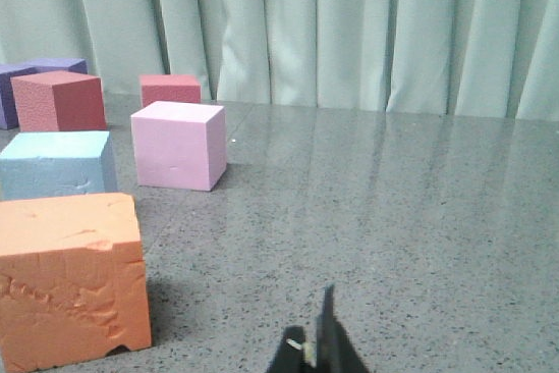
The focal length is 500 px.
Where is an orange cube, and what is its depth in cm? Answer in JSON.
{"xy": [65, 278], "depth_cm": 21.5}
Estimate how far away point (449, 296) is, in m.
0.300
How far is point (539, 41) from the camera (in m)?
0.690
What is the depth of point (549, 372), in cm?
24.4
